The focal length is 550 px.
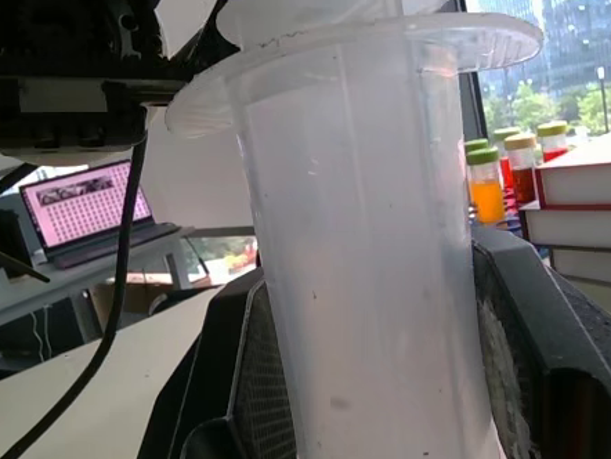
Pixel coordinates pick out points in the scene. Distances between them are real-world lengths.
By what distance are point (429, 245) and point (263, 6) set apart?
0.041 m

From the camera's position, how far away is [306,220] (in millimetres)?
78

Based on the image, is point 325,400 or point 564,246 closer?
point 325,400

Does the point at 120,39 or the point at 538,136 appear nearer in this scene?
the point at 120,39

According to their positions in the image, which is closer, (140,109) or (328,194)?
(328,194)

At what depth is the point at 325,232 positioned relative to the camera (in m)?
0.077

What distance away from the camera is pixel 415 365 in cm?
8.0

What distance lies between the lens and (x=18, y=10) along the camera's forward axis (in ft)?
0.472

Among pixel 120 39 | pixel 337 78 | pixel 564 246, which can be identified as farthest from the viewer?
pixel 564 246

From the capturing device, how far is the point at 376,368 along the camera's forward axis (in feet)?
0.262

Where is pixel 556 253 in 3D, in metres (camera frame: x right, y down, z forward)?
(0.218, 0.021, 0.466)

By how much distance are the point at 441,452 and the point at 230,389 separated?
0.037 metres

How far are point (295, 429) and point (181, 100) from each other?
5.5 centimetres

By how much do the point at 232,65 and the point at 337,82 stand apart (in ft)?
0.049

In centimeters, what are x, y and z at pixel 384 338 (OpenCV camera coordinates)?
(1.2, 1.6, 7.9)

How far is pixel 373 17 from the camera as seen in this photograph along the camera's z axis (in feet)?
0.247

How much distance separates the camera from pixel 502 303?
73mm

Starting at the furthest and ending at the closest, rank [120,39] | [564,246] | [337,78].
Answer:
[564,246] → [120,39] → [337,78]

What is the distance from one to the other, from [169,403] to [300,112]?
0.135 feet

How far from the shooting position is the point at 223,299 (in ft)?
0.287

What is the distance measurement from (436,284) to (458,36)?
0.034 meters

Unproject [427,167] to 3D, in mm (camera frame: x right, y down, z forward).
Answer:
(17, -8, 75)

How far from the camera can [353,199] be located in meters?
0.075
